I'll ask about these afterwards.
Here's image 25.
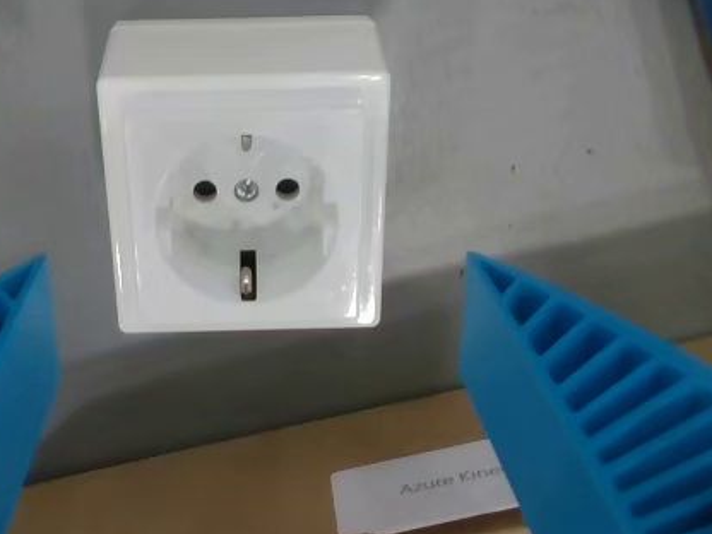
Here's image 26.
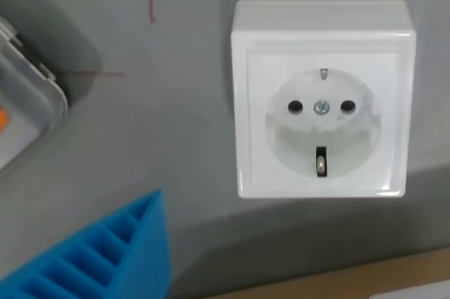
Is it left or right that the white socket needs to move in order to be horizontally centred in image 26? Left
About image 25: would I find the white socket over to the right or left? Left
